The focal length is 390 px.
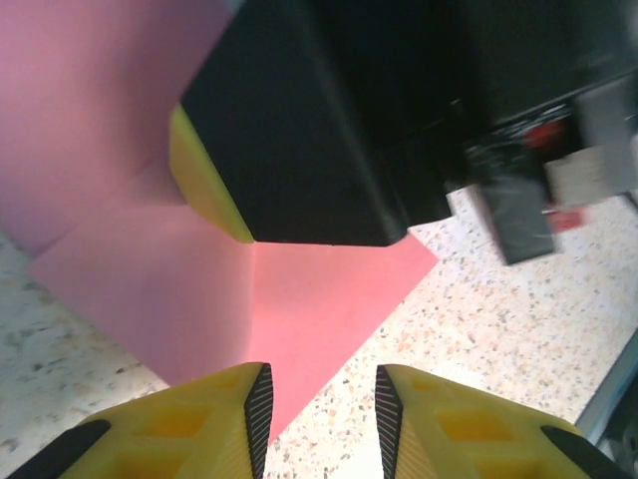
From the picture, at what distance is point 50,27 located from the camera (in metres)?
0.105

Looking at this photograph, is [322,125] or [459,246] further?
[459,246]

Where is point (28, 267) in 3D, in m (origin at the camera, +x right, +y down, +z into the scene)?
(-0.078, 0.008, 0.102)

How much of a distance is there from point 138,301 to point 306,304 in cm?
5.8

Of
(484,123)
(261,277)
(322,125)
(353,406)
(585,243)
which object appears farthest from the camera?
(585,243)

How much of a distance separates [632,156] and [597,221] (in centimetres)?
24.8

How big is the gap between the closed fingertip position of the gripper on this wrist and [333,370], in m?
0.061

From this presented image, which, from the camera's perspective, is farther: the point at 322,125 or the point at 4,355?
the point at 4,355

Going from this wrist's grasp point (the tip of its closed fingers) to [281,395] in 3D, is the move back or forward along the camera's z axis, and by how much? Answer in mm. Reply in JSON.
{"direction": "forward", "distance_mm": 47}

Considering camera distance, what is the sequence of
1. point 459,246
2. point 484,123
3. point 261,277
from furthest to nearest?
point 459,246 > point 261,277 > point 484,123

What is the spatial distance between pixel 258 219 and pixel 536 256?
5.8 cm

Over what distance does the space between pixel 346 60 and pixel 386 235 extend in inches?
1.45

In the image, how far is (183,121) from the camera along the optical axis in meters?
0.086

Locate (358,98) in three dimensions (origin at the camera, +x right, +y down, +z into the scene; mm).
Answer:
(8, -29, 80)

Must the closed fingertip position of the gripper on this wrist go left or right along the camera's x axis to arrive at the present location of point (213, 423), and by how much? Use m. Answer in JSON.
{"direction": "left", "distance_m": 0.018}

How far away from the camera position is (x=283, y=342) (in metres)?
0.141

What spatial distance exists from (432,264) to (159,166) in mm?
123

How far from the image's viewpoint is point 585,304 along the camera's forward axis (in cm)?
25.0

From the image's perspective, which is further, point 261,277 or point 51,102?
point 261,277

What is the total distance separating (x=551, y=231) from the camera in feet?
0.199

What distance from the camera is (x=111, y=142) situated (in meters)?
0.112

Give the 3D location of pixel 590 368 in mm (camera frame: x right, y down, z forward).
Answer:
(180, 86, 254)

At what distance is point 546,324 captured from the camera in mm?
227

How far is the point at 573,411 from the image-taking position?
0.244 meters

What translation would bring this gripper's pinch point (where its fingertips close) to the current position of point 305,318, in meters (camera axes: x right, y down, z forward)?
(-0.006, -0.004, 0.052)

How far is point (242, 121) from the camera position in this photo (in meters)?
0.082
